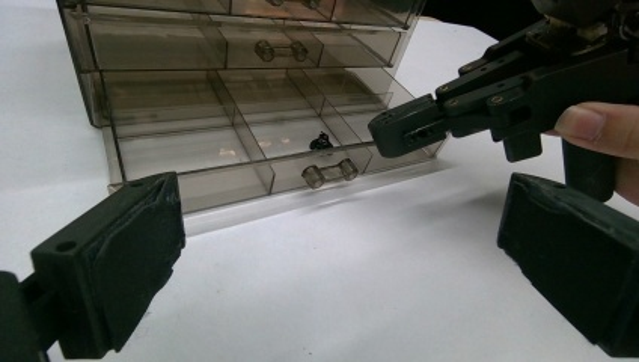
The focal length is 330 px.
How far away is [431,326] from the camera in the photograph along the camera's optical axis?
0.515 feet

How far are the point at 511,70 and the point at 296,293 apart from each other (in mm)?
166

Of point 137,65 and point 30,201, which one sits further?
point 137,65

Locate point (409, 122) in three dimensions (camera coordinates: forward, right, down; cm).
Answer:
(18.5, 5.2, -3.3)

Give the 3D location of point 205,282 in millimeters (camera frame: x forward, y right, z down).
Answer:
(143, -49, 45)

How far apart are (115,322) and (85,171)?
137mm

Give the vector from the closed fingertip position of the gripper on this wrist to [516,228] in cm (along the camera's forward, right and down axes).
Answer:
(-2.7, 4.2, 0.6)

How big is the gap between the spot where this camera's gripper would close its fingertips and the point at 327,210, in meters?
0.08

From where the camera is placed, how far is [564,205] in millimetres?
72

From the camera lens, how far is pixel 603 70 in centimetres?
14.0

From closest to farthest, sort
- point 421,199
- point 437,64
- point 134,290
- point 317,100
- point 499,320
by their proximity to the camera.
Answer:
1. point 134,290
2. point 499,320
3. point 421,199
4. point 317,100
5. point 437,64

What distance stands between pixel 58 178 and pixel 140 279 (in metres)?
0.13

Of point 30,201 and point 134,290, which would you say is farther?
point 30,201

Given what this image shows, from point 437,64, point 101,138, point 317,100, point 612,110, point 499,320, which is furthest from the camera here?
point 437,64

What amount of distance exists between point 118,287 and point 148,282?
1.0 cm

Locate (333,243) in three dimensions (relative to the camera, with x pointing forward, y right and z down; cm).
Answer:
(17.7, 0.9, 3.4)

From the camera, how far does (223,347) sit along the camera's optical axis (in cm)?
12.7

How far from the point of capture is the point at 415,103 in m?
0.19

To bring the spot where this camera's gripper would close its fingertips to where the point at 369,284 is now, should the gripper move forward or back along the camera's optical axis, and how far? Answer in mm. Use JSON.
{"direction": "forward", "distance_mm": 52}

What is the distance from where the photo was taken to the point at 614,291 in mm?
62

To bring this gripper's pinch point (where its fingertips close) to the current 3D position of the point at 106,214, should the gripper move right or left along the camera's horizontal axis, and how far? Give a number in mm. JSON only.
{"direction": "left", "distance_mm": 54}

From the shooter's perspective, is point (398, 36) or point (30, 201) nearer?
point (30, 201)

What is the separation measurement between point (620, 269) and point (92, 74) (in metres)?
0.23

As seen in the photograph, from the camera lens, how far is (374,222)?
19.6cm

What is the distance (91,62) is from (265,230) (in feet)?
0.42

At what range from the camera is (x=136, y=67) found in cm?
18.5

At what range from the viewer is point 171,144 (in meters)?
0.20
